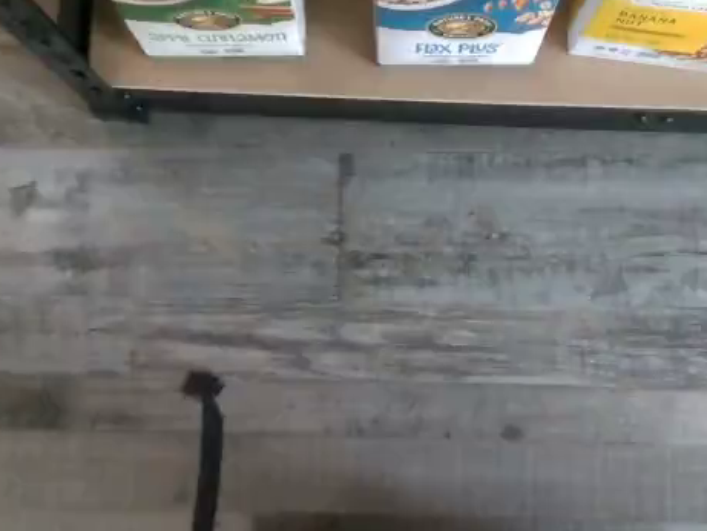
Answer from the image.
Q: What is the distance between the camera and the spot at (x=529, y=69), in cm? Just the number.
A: 74.8
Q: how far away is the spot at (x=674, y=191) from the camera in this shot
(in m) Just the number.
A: 0.809
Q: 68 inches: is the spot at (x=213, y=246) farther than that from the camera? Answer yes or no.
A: no
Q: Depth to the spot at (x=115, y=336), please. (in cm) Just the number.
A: 82.0
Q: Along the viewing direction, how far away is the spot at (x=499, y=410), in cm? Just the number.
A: 79.7
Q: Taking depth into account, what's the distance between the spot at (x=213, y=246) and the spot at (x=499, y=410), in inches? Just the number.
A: 11.4
